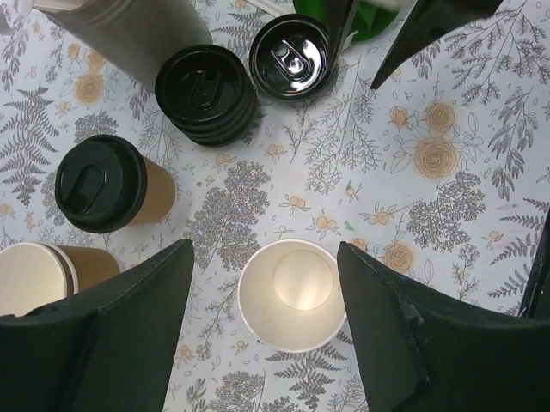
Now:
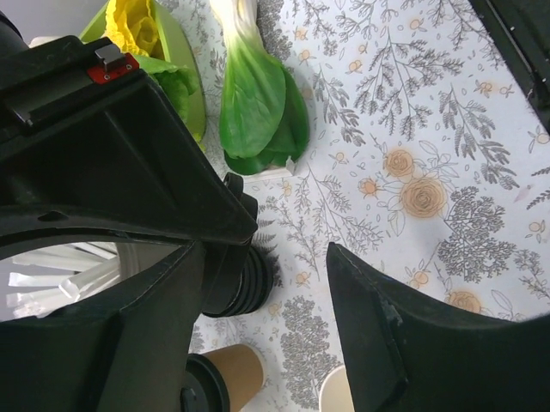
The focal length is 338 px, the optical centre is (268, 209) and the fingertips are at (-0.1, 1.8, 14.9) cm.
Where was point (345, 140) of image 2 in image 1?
[413, 62]
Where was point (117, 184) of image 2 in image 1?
out of view
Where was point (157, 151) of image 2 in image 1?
out of view
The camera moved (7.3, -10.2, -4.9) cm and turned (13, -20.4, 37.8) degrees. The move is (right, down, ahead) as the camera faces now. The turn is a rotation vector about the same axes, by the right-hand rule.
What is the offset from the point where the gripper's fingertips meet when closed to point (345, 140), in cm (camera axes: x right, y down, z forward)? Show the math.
Same point in image 1: (413, 62)
Lens distortion: small
Without the rotation = (413, 62) rotated by (-13, 20.4, -37.8) degrees = (434, 26)
Shift in y = 26 - 140 = -114 px
Pixels from centre = 26 - 209 = -183 px
Depth = (focal length * move down - pixels from centre * move ahead) / shift = (338 * (-10.2) - (-183) * (-4.9)) / (-114) = (-3447.6 - 896.7) / (-114) = -4344.3 / (-114) = 38.1 cm
Right of the camera = (x - centre x) * depth / focal length = (345 - 268) * 38.1 / 338 = 8.7 cm
Down from the camera = (y - centre y) * depth / focal length = (140 - 209) * 38.1 / 338 = -7.8 cm
Offset = (right, down, depth) - fingertips = (8.7, -7.8, 38.1) - (-0.1, 1.8, 14.9) = (8.8, -9.6, 23.2) cm
Would closing now pinch that exact spot? no
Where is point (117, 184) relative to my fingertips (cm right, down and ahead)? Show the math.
Same point in image 1: out of view, so can't triangulate
Depth ≈ 13.1 cm
Right of the camera = (x - centre x) * depth / focal length = (117 - 268) * 13.1 / 338 = -5.9 cm
Down from the camera = (y - centre y) * depth / focal length = (184 - 209) * 13.1 / 338 = -1.0 cm
Offset = (right, down, depth) - fingertips = (-5.9, -1.0, 13.1) - (-0.1, 1.8, 14.9) = (-5.8, -2.8, -1.8) cm
Would closing now pinch that exact spot? no
